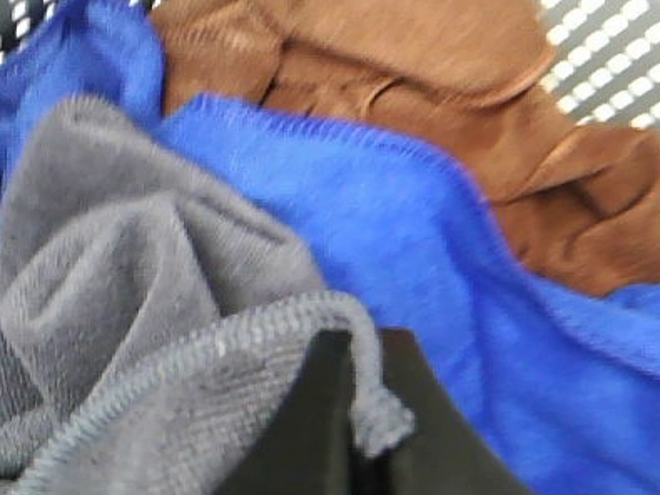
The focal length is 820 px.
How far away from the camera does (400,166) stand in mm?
267

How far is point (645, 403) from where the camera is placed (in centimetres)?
24.3

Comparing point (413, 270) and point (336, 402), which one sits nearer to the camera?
point (336, 402)

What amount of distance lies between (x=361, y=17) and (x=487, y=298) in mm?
101

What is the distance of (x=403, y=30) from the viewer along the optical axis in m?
0.262

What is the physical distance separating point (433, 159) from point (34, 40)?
0.125m

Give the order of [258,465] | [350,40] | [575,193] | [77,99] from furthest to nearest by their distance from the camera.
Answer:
[575,193] → [350,40] → [77,99] → [258,465]

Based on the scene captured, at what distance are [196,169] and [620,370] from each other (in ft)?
0.449

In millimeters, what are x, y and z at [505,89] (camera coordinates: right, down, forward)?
(57, -52, 264)

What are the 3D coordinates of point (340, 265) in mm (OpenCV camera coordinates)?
(3, 6, 263)

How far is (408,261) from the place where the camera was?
0.271 m

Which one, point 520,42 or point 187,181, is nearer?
point 187,181

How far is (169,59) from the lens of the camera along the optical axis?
26.7cm

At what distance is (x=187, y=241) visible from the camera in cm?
21.1

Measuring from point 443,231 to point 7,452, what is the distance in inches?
5.69

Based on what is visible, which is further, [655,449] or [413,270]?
[413,270]

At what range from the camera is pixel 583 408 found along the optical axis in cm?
25.3

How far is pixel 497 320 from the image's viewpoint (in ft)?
0.897

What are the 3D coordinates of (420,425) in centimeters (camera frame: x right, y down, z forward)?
(1.0, 1.9, 9.1)

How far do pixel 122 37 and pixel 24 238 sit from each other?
0.234ft

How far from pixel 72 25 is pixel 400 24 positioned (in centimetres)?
10.1

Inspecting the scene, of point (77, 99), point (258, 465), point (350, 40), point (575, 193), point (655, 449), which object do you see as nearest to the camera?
point (258, 465)

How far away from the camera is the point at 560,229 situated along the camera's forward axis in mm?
288
